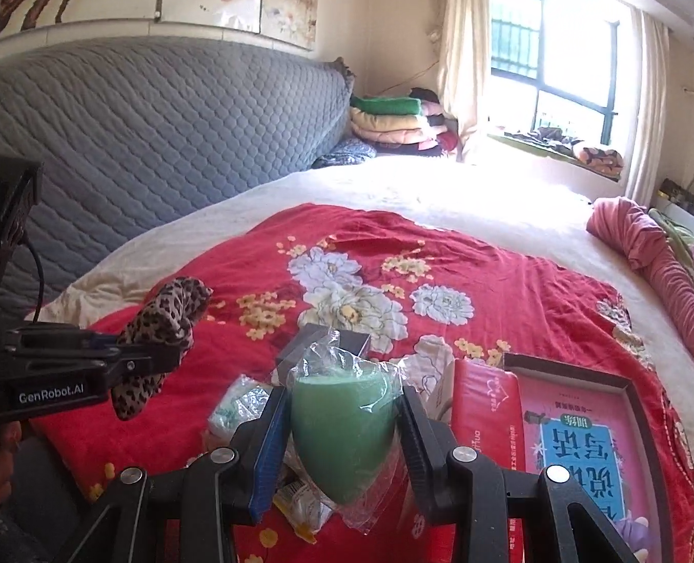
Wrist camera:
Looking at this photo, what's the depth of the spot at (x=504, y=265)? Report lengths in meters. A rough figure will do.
0.61 meters

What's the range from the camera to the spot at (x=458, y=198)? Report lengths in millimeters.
1041 millimeters

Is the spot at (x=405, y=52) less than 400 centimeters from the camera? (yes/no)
yes

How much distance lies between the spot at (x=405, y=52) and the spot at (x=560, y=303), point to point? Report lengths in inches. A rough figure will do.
107 inches

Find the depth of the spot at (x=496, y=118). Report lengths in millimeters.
2772 millimeters

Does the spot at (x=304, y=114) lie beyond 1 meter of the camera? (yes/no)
yes

